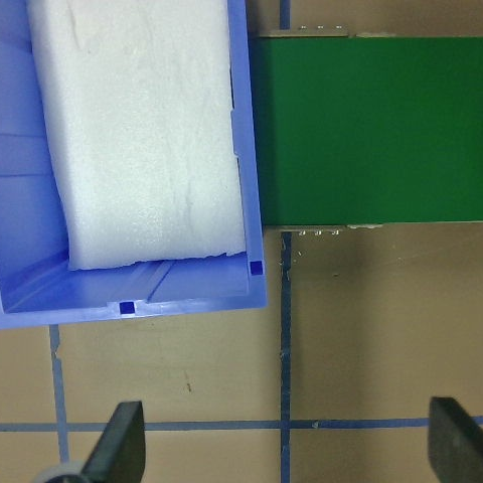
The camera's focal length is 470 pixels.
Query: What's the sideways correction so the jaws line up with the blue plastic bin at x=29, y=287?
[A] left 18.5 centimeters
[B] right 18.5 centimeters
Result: A
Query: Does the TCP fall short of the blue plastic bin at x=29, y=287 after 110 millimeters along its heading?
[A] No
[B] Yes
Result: B
